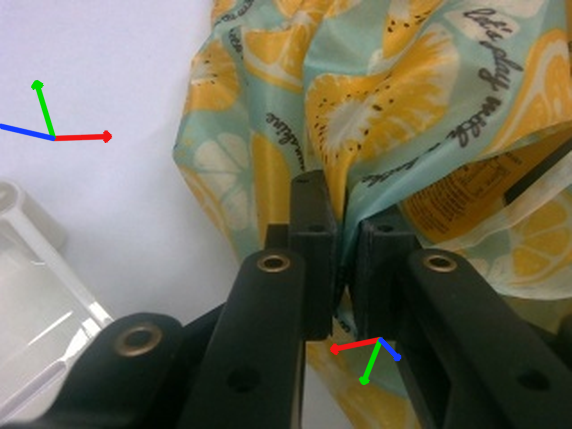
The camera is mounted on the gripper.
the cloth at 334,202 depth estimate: 94 millimetres
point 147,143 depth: 196 millimetres
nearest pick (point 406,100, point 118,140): point 406,100
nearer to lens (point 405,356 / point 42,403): point 405,356
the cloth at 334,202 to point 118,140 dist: 143 millimetres
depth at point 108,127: 198 millimetres
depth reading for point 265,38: 126 millimetres
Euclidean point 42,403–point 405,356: 132 millimetres
